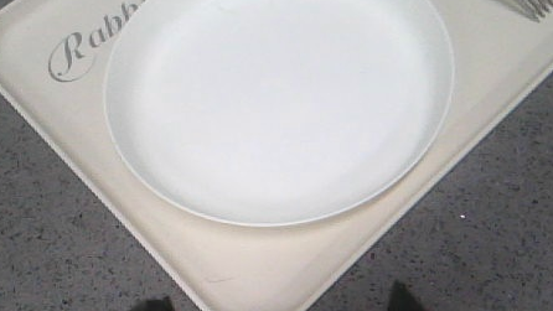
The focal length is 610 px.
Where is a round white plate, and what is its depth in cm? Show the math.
Location: (282, 77)
Opposite edges: (106, 83), (451, 83)
Size in the image = 451 - 106 = 345 px
Real size: about 18.5 cm
Distance = focal length * real size / size in the image = 610 * 18.5 / 345 = 32.7 cm
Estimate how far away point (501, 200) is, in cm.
29.7
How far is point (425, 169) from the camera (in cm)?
30.7
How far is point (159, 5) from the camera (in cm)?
35.6
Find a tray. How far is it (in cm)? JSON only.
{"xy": [253, 278], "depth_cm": 29.1}
